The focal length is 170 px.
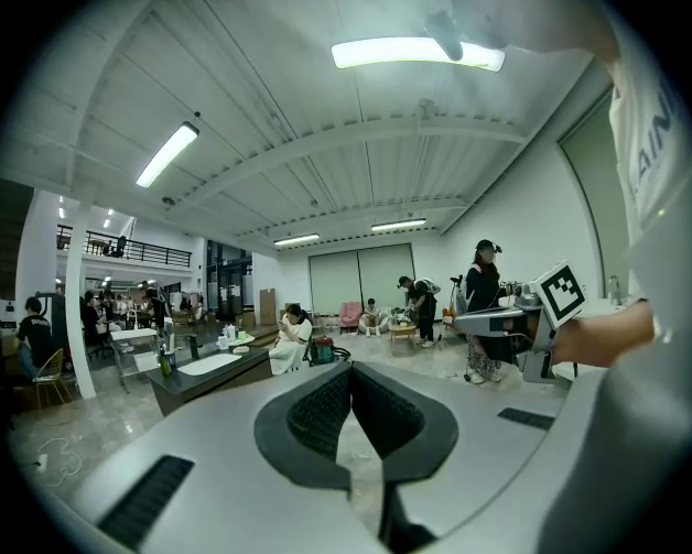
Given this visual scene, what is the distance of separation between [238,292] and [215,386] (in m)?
5.58

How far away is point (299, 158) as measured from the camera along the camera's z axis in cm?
180.2

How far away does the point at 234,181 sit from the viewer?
5.729 ft

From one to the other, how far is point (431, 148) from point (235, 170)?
8.228ft

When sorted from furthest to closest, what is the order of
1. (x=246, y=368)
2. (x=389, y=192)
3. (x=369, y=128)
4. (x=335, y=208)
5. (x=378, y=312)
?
(x=378, y=312), (x=335, y=208), (x=389, y=192), (x=369, y=128), (x=246, y=368)

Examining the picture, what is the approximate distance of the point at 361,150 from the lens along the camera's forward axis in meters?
1.77

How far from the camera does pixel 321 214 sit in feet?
11.22

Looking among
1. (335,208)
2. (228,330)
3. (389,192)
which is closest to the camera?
(228,330)

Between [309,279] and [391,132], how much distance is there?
441.7 centimetres

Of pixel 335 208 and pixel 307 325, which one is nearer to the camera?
pixel 307 325

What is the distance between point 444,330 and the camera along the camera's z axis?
3629mm

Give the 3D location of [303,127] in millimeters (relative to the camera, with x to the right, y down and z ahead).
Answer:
(-444, -1559, 1365)

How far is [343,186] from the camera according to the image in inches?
100.01

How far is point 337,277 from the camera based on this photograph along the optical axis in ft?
16.69

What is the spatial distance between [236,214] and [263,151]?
181.4 centimetres

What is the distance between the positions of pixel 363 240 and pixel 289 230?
2.23 m

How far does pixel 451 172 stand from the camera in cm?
212.4

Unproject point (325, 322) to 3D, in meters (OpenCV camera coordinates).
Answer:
(-0.636, 1.411, 5.061)

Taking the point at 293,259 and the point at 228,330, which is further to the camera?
the point at 293,259

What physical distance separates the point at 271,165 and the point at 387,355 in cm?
334.5

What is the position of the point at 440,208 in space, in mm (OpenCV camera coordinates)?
(1928, -1412, 3013)

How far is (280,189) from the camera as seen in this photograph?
2419 mm

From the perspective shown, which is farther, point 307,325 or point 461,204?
point 461,204
